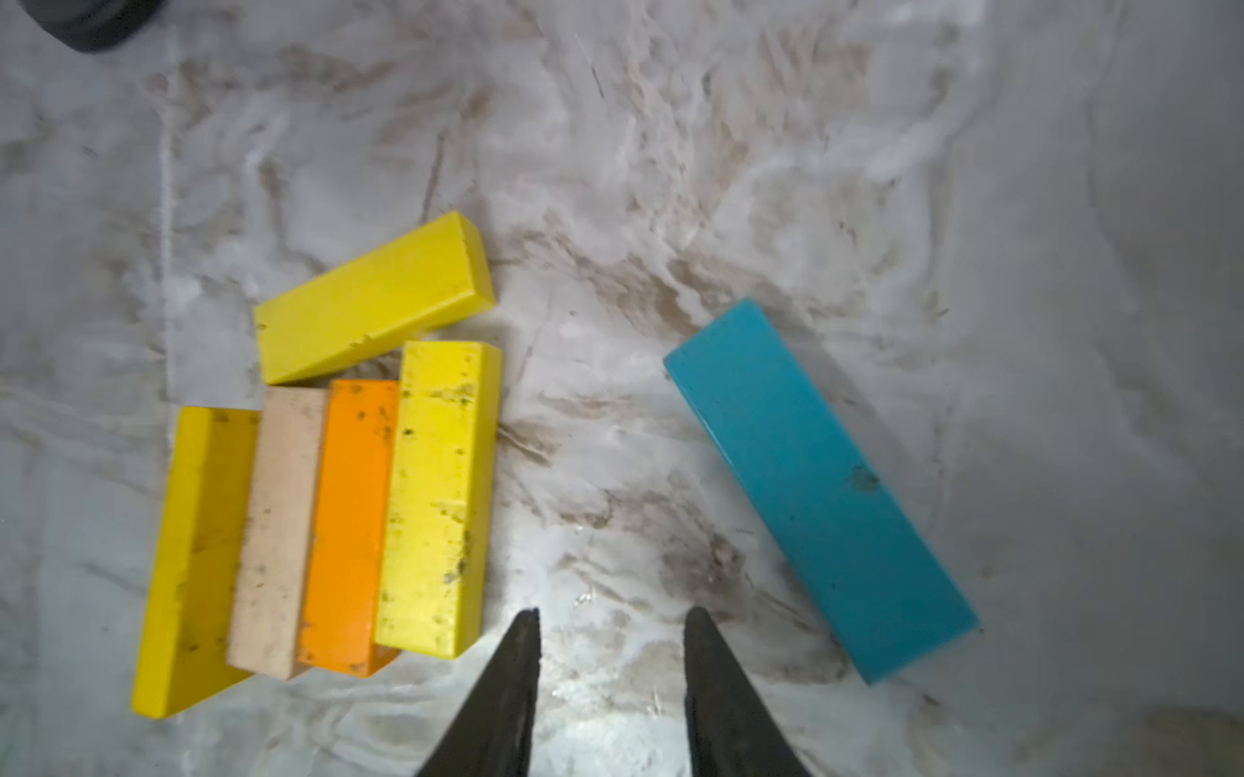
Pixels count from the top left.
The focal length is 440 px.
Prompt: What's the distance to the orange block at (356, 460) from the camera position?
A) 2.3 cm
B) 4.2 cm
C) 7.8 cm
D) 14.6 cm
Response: D) 14.6 cm

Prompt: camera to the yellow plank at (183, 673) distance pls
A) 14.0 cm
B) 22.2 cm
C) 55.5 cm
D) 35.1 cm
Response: A) 14.0 cm

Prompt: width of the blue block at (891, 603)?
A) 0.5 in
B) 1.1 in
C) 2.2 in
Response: B) 1.1 in

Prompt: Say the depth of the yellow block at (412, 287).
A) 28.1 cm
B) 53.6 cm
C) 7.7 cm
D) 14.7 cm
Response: D) 14.7 cm

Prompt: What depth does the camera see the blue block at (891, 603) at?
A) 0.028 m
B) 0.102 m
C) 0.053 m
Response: B) 0.102 m

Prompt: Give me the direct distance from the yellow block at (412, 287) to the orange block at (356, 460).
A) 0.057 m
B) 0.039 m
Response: A) 0.057 m

